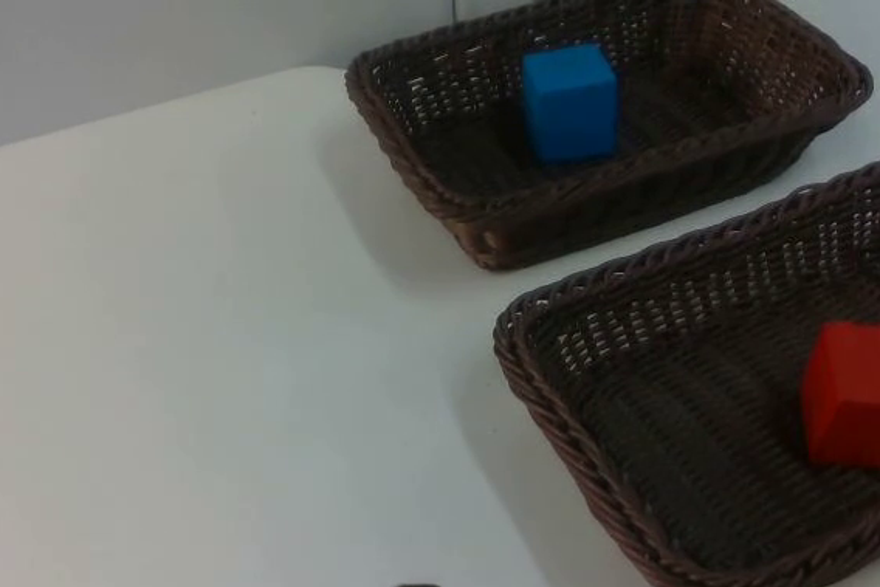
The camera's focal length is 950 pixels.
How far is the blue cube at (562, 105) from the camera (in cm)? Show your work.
Actual span ≈ 5.9 cm
Opposite edges: (524, 110), (619, 98)
Span in the image = sqrt((619 - 524)^2 + (110 - 98)^2) = 96 px
Depth = focal length * actual span / span in the image = 950 * 5.9 / 96 = 58.4 cm
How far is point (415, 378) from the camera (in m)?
0.528
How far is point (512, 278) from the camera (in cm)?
57.7
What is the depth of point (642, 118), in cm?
65.0
